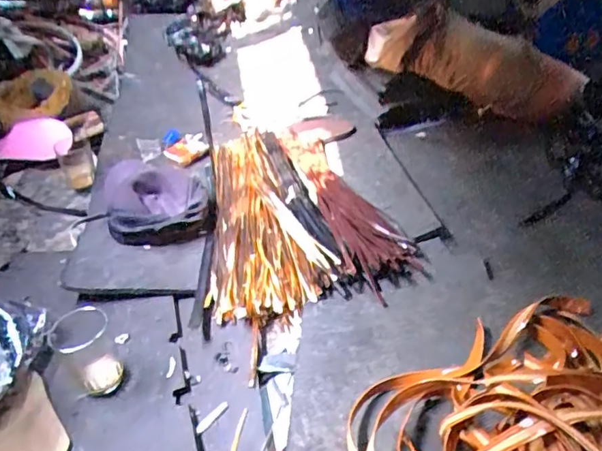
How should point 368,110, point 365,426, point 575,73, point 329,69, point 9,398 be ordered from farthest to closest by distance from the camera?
point 329,69 → point 368,110 → point 575,73 → point 9,398 → point 365,426

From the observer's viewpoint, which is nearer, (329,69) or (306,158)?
(306,158)

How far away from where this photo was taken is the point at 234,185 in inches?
37.47

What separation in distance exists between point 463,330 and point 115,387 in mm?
436

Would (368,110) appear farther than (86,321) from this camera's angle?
Yes

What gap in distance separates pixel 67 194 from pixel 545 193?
0.900 metres

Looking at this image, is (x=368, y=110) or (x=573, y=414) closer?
(x=573, y=414)

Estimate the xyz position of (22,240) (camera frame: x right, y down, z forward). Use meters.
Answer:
(-0.502, 0.026, 0.930)

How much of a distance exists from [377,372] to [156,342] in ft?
0.989

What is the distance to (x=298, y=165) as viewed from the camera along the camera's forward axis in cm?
100.6

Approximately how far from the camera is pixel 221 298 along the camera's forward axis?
0.743m

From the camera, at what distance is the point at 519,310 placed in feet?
2.013

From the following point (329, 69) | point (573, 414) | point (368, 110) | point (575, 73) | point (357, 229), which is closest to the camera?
point (573, 414)

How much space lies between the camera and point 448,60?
0.996 m

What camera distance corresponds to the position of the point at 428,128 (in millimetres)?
1053

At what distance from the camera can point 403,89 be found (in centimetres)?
103.4

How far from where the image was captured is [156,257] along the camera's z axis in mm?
833

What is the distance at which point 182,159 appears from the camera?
3.619 feet

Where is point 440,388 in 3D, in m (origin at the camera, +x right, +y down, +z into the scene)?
(0.150, 0.175, 0.545)

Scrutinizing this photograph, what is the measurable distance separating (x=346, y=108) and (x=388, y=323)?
69.1cm

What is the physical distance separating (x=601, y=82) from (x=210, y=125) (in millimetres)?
796

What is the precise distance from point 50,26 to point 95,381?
1.202 m

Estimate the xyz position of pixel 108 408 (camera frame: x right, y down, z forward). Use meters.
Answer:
(-0.232, 0.220, 0.621)
